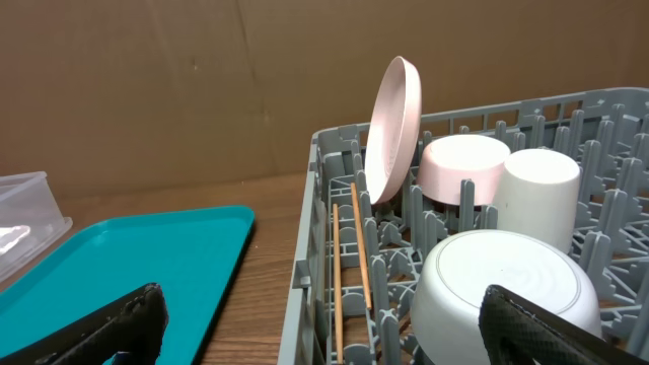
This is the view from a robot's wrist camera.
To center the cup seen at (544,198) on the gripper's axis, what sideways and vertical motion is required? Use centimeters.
Right by 18.4 cm; down by 5.5 cm.
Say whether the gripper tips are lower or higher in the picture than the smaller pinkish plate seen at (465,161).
Lower.
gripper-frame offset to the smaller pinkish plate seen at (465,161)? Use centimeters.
Right by 15.9 cm; down by 6.1 cm; forward by 27.2 cm.
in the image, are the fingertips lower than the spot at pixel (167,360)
No.
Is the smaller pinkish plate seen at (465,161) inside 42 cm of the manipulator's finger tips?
Yes.
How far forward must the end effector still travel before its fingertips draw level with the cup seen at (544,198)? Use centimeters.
17.1 cm.
